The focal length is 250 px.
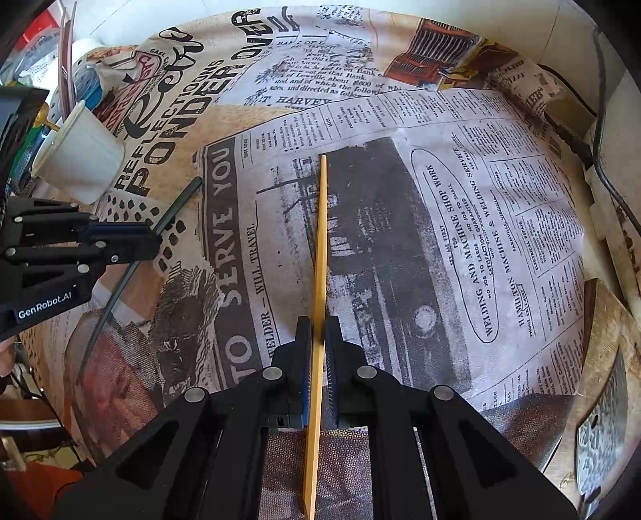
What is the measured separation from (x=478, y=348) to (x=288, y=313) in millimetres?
109

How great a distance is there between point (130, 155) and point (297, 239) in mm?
222

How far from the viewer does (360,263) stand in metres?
0.131

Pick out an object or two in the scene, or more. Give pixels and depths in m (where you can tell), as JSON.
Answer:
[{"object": "white cup", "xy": [78, 154]}, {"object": "green chopstick", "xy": [176, 208], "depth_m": 0.157}, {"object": "cleaver", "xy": [601, 420]}, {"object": "yellow chopstick", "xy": [321, 224], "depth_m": 0.134}]

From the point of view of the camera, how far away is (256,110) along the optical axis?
0.177 m

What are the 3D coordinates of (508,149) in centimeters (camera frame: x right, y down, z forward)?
(16.2, -9.6, 14.0)

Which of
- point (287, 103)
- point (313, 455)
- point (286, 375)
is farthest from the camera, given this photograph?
point (287, 103)

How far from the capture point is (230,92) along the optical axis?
19.3cm

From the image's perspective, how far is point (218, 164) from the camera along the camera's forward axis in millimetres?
164

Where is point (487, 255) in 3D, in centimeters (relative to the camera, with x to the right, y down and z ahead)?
(10.5, -0.5, 12.2)

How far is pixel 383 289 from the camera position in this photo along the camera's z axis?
0.126 metres

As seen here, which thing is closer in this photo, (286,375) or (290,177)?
(286,375)

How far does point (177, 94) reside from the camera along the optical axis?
8.39 inches

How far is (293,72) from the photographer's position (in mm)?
187

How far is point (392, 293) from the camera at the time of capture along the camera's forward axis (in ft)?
0.411

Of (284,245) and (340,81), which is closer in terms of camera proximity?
(284,245)

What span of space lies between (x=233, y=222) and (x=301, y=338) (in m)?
0.087

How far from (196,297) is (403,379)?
0.128 m
